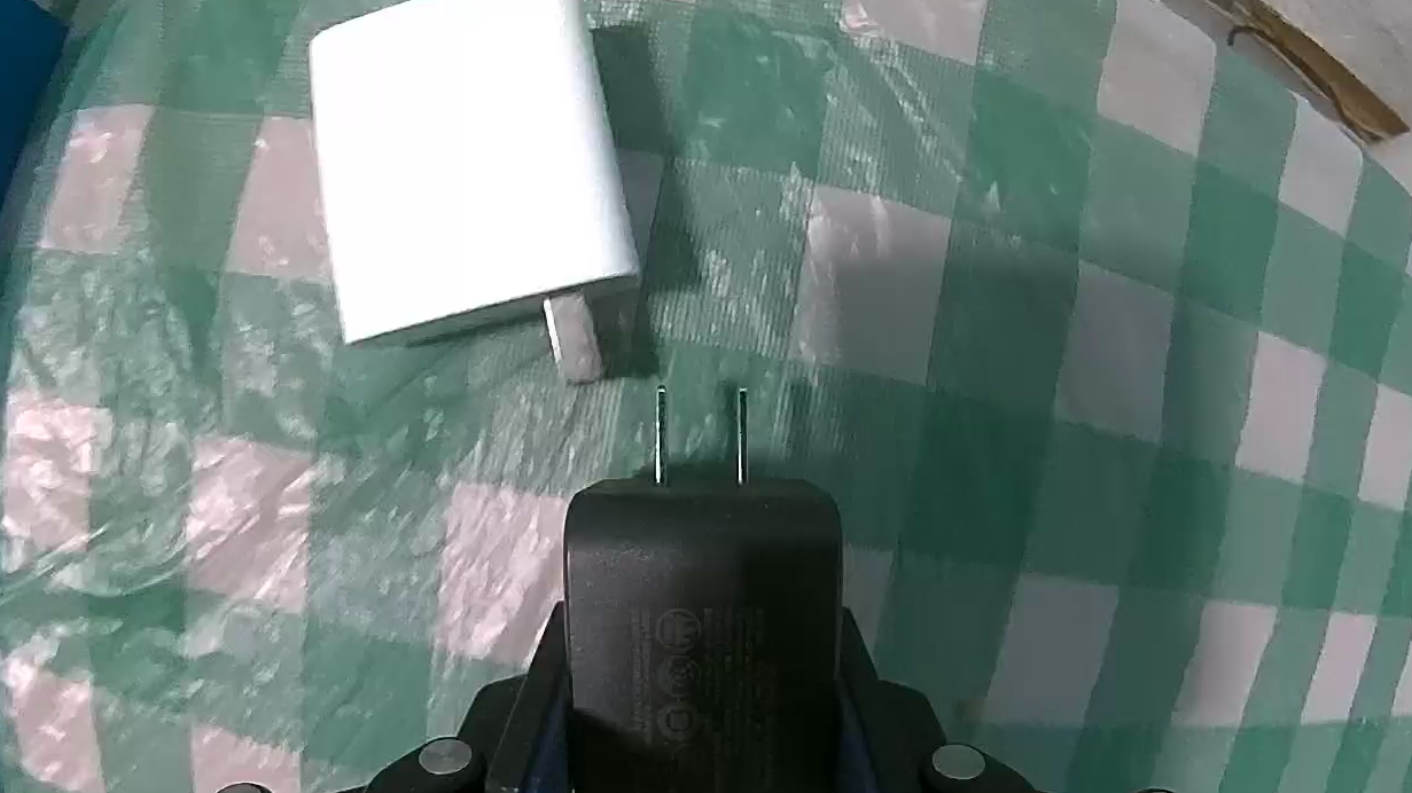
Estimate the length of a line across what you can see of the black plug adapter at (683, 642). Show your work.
Physical size ≈ 3.4 cm
Edge pixels: (568, 645), (838, 640)
Size in the image = √((838 - 568)² + (645 - 640)²) = 270 px
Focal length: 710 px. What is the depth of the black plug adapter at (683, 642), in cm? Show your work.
Distance = focal length × physical size / size in the image = 710 × 3.4 / 270 = 8.9 cm
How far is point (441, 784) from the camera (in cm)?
6.9
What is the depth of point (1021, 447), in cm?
13.4
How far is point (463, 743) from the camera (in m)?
0.08
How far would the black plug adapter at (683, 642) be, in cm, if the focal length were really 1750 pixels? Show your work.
Distance = focal length × physical size / size in the image = 1750 × 3.4 / 270 = 22.0 cm
